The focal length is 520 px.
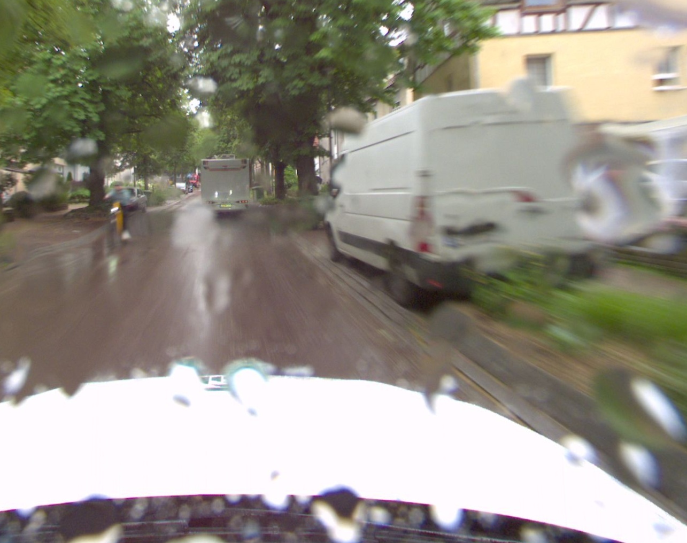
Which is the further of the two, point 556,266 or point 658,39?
point 658,39

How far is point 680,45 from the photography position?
1770 cm

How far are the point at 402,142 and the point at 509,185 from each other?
1215mm

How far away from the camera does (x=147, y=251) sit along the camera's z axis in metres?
11.5

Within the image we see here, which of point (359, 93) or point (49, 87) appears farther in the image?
point (359, 93)

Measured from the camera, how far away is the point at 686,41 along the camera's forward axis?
695 inches

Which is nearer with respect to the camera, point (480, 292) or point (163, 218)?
point (480, 292)

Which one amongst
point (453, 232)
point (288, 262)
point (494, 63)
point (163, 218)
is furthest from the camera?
point (163, 218)

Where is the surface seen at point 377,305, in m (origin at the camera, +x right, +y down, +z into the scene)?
(0.32, 0.38, 6.82)

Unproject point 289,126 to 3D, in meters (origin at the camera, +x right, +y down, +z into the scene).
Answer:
(-2.18, -5.61, 20.11)

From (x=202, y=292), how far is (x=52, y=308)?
2021 mm

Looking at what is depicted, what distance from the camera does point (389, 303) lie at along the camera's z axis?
6964 millimetres

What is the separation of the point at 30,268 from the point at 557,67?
1624 centimetres

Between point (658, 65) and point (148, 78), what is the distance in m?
19.8

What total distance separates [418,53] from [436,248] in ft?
32.8

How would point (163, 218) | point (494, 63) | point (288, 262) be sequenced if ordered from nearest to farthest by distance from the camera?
point (288, 262) < point (494, 63) < point (163, 218)

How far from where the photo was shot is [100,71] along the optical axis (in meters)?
16.8

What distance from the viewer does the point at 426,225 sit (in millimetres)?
6056

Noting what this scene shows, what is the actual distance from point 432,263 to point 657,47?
52.3 ft

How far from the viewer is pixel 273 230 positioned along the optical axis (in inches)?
636

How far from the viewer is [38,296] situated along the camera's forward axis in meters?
6.66

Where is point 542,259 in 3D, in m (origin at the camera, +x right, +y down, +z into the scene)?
(1.98, -0.18, 6.23)

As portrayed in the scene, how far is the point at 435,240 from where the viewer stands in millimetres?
6066
